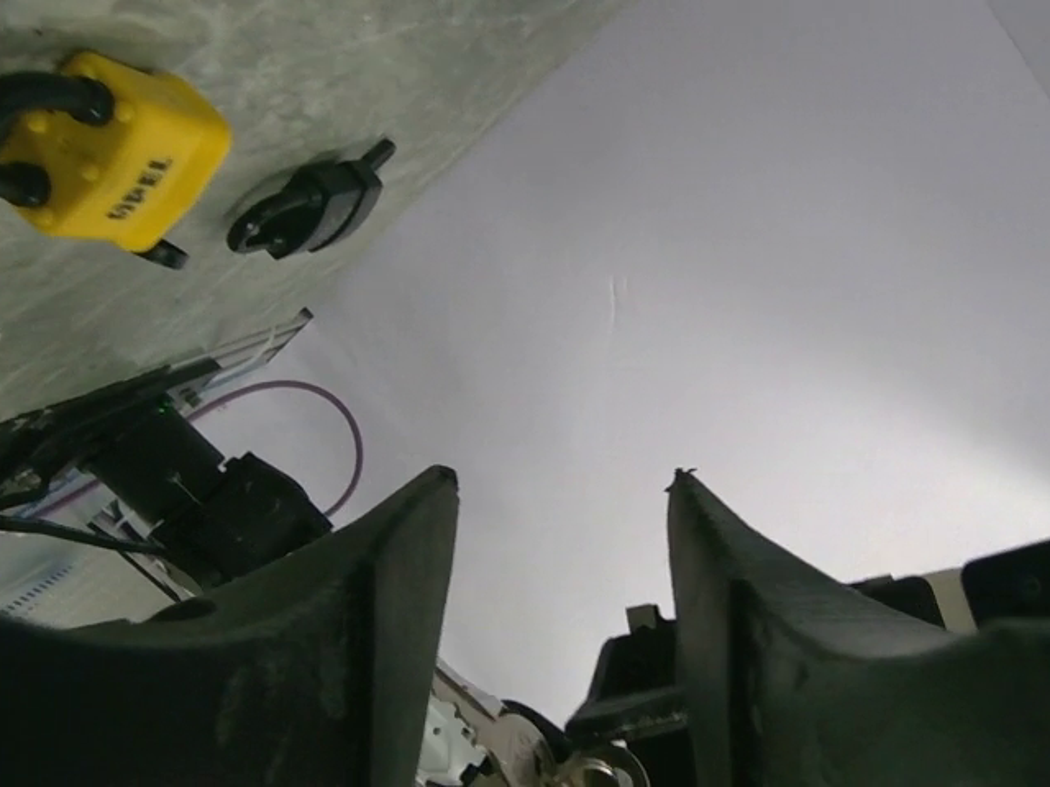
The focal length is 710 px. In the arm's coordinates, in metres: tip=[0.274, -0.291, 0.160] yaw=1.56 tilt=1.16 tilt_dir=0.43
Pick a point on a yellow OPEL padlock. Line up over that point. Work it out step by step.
Yellow OPEL padlock: at (92, 143)
Where the gripper would land: above the image
Offset right in the image: about -0.037 m
Offset up in the image: about -0.043 m
Image right, in the arm's axes = (cos(yaw), sin(yaw)) = (cos(1.56), sin(1.56)) = (0.011, 1.000)
Image up, in the arm's axes = (-sin(yaw), cos(yaw)) = (-1.000, 0.011)
Move = offset right * image right + offset up * image up = -0.037 * (0.011, 1.000) + (-0.043) * (-1.000, 0.011) = (0.043, -0.037) m
Target = tip + move = (0.274, -0.291) + (0.043, -0.037) = (0.317, -0.328) m
Distance to move = sqrt(0.043^2 + (-0.037)^2) = 0.057 m
Already lined up (within 0.02 m)? 0.057 >= 0.02, so no
